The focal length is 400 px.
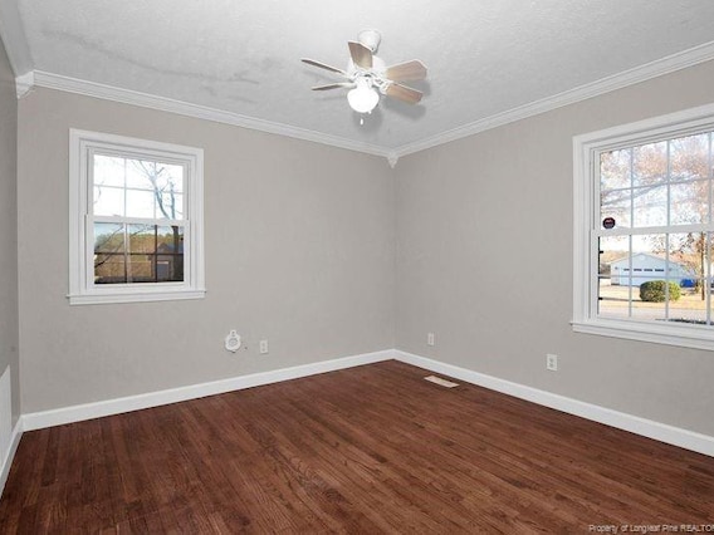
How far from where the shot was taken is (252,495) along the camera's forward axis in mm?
2180

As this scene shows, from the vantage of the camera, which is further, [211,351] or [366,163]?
[366,163]

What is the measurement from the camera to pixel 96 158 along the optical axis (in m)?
3.28

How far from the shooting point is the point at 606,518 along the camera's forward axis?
196 cm

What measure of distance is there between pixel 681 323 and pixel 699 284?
0.98ft

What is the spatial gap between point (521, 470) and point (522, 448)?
0.30 meters

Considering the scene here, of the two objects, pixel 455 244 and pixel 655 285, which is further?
pixel 455 244

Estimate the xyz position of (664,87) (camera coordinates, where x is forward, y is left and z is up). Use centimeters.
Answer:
(277, -217, 127)

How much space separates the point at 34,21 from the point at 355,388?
142 inches

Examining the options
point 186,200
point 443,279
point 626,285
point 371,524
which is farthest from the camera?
point 443,279

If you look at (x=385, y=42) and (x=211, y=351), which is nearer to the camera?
(x=385, y=42)

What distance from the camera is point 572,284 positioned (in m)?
3.29

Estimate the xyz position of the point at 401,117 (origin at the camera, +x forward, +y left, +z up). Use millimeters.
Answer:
(3831, -433, 1456)

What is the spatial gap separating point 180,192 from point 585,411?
398 centimetres

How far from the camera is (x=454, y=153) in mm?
4266

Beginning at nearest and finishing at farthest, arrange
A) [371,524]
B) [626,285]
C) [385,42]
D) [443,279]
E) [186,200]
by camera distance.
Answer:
[371,524] → [385,42] → [626,285] → [186,200] → [443,279]

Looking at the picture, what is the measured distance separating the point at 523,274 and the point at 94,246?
3724 mm

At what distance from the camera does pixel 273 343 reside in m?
4.13

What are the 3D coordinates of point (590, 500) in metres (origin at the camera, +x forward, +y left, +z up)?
(2.11, -1.25, -1.25)

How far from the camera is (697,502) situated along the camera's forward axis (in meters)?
2.07

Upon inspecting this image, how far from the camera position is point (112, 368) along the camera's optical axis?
3275 millimetres

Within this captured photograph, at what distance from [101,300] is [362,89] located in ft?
8.70

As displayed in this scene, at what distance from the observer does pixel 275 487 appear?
2.25 m
